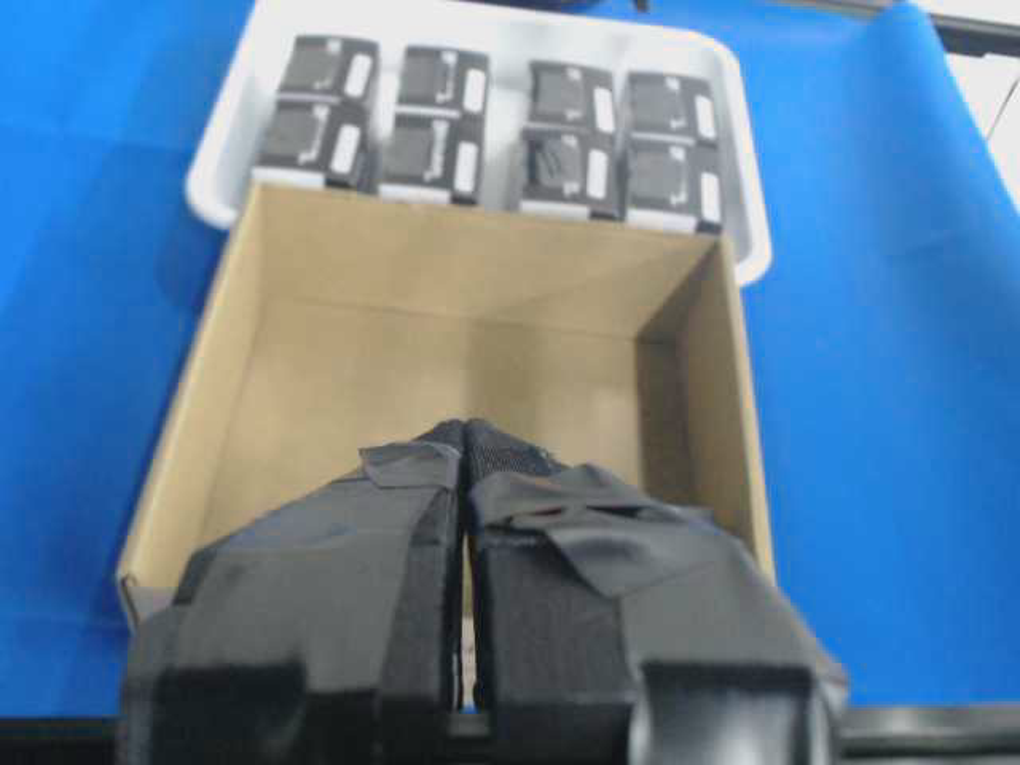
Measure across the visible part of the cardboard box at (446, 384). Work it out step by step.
Real size ~ 22.6 cm
Edge pixels: (172, 406), (747, 361)
Size in the image = sqrt((747 - 172)**2 + (406 - 361)**2) = 577 px
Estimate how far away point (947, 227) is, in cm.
59.3
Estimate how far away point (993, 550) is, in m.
0.451
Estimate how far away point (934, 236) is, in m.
0.587
